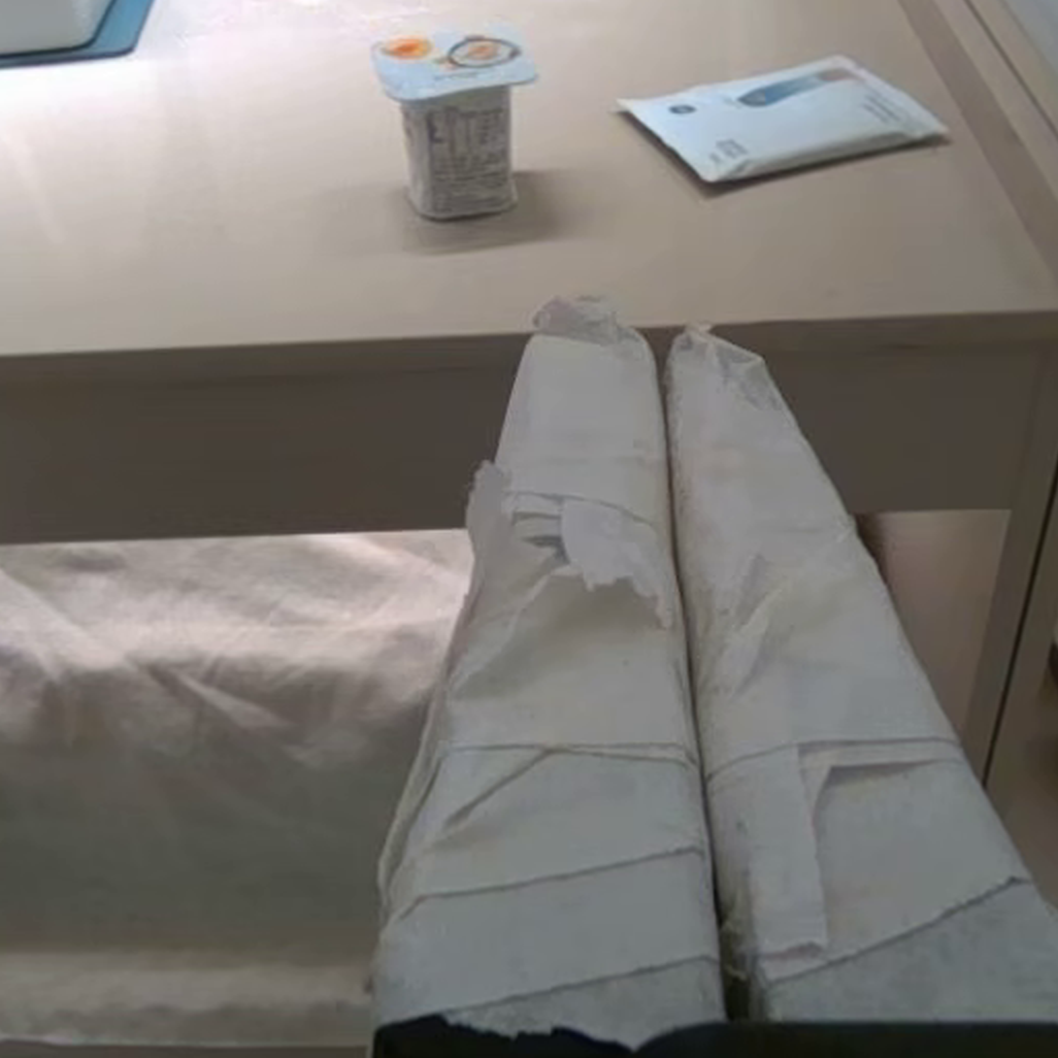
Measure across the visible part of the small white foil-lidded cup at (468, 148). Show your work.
True span ≈ 7.9 cm
Edges: (449, 31), (479, 216)
Span in pixels = √((479 - 449)² + (216 - 31)²) = 187 px
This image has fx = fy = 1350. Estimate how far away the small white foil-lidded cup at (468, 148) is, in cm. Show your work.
Depth = focal length × true span / span in pixels = 1350 × 7.9 / 187 = 57.0 cm
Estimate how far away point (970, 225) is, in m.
0.548
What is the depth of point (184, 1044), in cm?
84.0
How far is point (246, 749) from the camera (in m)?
0.821
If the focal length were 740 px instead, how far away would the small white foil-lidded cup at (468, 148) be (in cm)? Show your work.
Depth = focal length × true span / span in pixels = 740 × 7.9 / 187 = 31.3 cm
